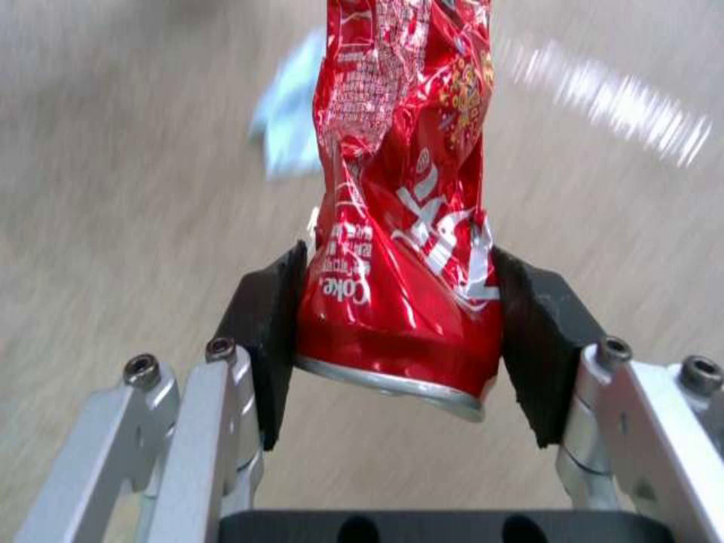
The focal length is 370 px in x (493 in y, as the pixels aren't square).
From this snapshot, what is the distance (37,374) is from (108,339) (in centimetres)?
4.2

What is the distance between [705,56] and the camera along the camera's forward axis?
44.9 centimetres

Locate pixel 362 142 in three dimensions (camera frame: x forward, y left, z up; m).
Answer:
(0.099, 0.000, 0.027)

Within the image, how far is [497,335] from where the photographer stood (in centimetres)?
10.4

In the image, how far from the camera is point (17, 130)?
33.1 cm

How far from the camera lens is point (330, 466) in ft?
0.741

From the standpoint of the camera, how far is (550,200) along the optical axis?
0.332 meters

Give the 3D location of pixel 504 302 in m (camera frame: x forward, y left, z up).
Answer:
(0.107, -0.041, -0.006)

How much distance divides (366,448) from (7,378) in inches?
9.20

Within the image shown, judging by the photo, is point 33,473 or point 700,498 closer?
point 700,498

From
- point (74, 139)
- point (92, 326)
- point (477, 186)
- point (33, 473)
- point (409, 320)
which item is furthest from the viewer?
point (74, 139)

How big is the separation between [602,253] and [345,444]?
0.811ft

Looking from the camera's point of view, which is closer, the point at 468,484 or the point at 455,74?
the point at 455,74

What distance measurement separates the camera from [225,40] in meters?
0.409

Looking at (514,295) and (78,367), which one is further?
(78,367)

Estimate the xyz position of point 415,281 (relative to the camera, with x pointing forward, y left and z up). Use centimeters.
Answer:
(9.4, -1.3, -0.2)

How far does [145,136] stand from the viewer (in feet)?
1.107

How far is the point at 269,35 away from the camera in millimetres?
419

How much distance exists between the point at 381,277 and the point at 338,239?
0.046 ft

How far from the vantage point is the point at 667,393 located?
0.210 feet

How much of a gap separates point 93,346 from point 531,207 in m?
0.354

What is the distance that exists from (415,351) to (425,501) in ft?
0.529

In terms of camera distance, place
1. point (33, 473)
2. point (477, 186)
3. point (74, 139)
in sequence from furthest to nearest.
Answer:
point (74, 139) → point (33, 473) → point (477, 186)
